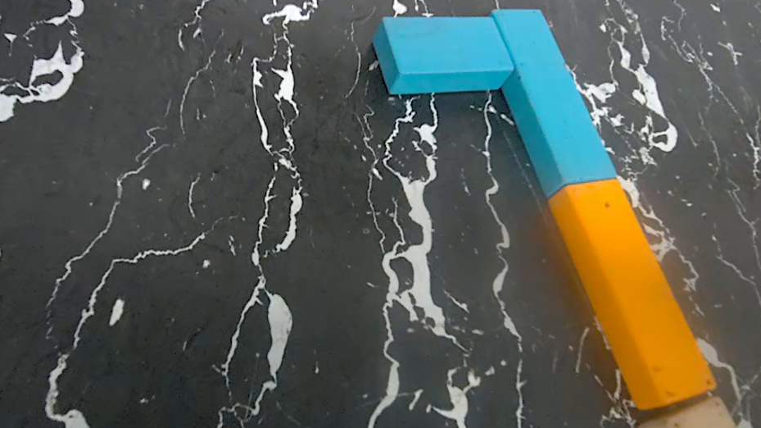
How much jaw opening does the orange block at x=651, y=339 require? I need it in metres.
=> Just about 0.031 m.
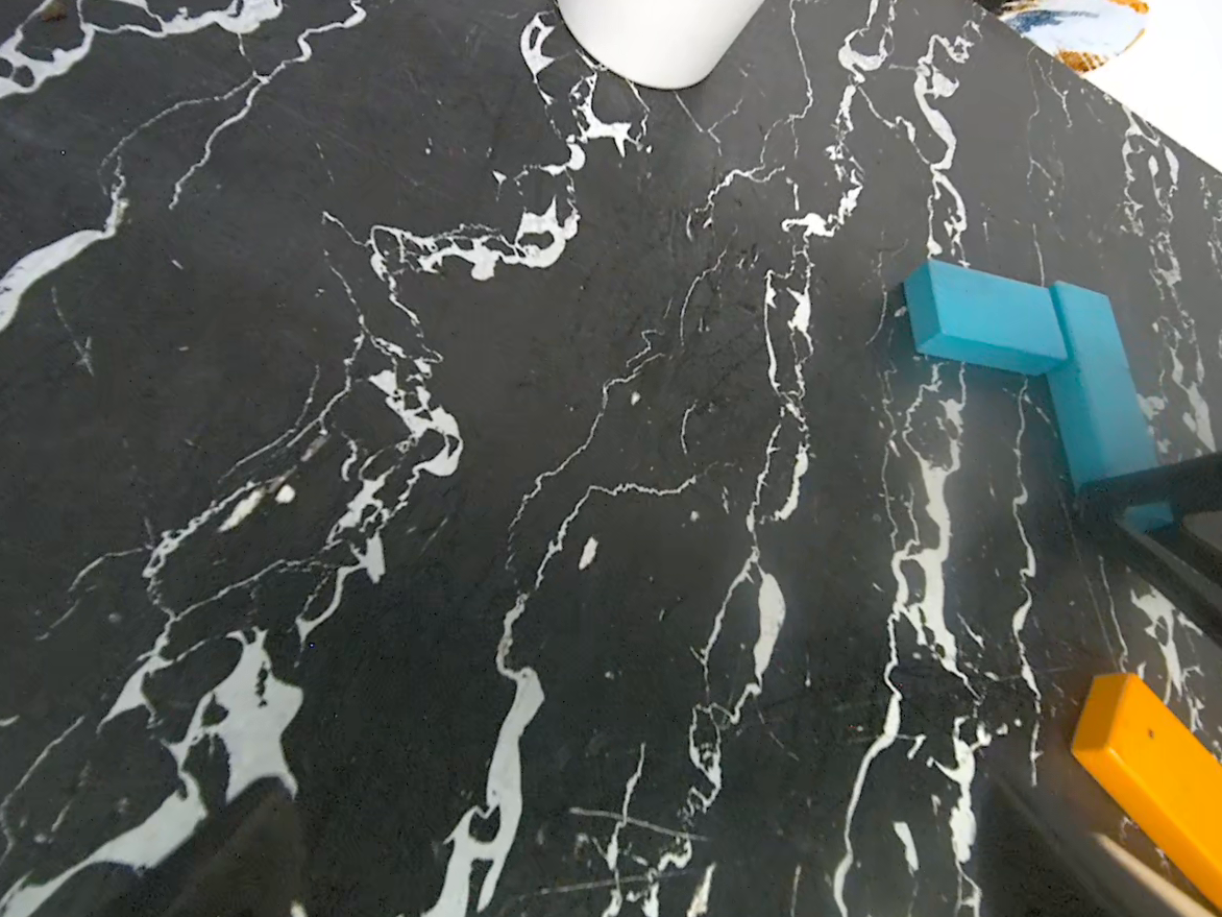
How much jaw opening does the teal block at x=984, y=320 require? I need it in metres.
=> Just about 0.032 m.
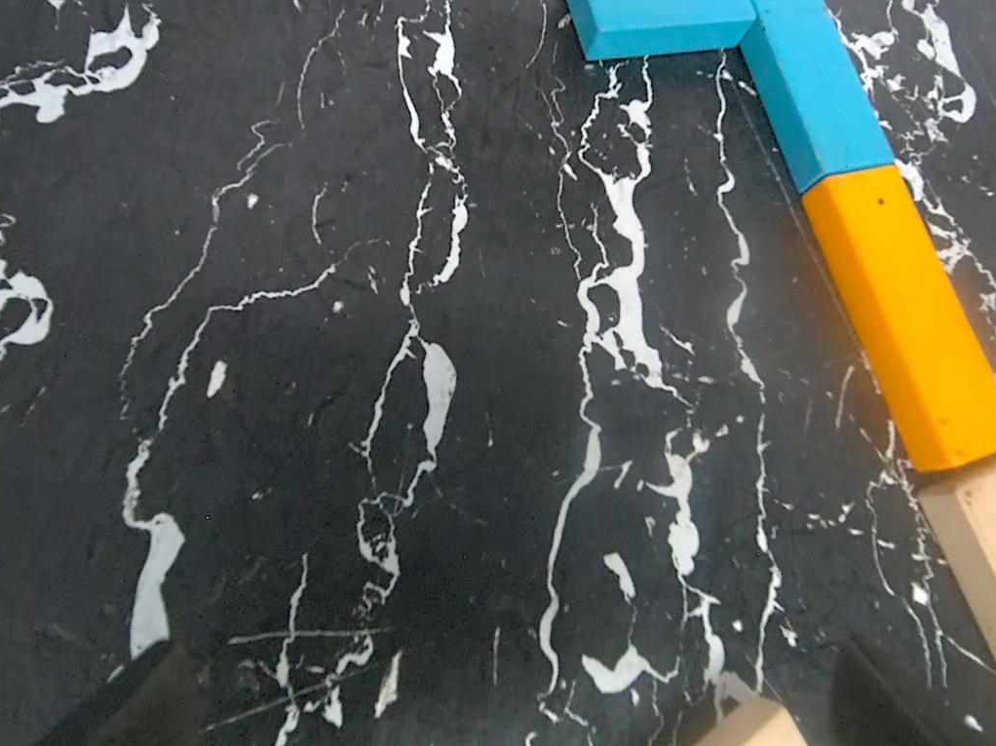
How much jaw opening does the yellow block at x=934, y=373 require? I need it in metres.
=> Just about 0.030 m.
